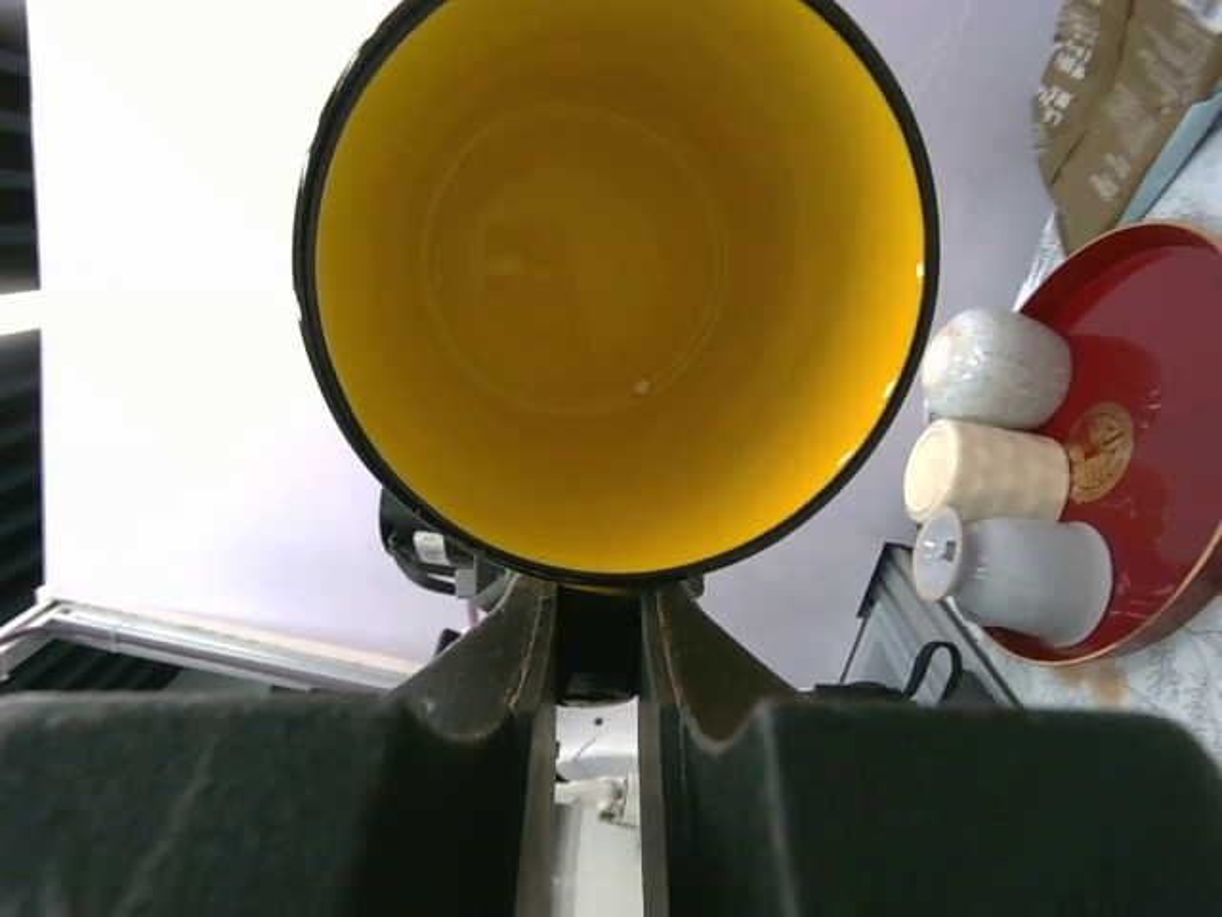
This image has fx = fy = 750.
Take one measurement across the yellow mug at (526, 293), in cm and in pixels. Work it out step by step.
True size ≈ 9.0 cm
Edges: (298, 293), (934, 293)
Size in the image = 934 − 298 = 636 px
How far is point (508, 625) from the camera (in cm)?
10.1
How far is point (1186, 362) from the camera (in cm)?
45.0
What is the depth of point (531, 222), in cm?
15.6
